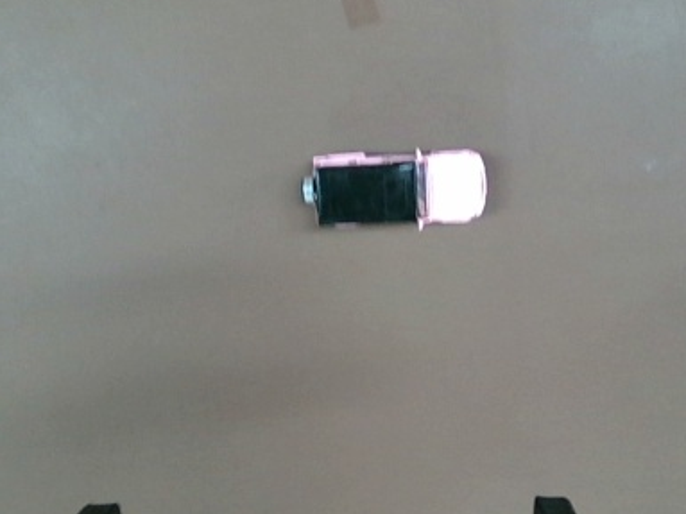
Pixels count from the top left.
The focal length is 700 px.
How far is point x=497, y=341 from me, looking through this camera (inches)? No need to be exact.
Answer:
21 in
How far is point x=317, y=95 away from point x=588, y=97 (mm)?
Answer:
200 mm
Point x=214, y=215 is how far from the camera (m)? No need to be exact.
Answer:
0.55 m
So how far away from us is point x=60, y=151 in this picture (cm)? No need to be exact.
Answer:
55 cm
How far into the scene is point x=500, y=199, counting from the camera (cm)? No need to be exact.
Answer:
52 cm
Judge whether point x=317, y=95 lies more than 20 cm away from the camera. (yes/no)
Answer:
Yes
